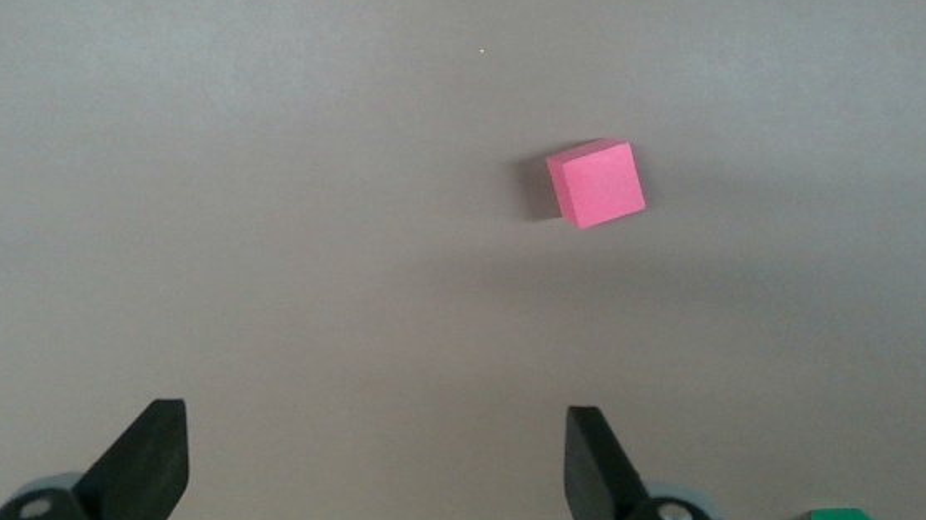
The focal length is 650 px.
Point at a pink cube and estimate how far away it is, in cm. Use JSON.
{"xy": [595, 175], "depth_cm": 54.1}
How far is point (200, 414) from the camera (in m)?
0.631
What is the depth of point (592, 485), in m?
0.127
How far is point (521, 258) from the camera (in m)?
0.612
